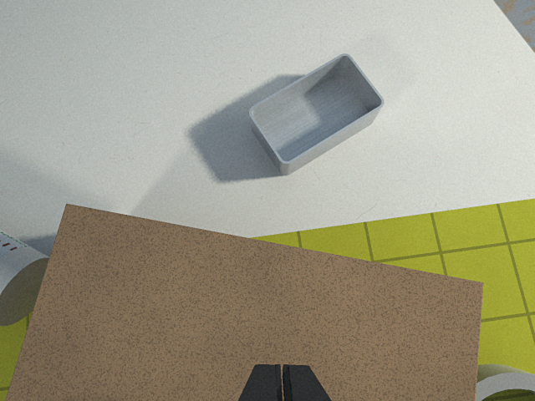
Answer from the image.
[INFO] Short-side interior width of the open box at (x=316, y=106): 44 mm
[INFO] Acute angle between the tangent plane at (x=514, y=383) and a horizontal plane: 0 deg
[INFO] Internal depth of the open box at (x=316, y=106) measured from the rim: 25 mm
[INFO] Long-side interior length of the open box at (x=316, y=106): 78 mm
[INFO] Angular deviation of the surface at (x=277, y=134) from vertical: 90 deg
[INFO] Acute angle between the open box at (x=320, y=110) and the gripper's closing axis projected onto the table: 33 deg
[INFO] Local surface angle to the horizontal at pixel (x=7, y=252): 50 deg
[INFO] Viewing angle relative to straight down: 12 deg
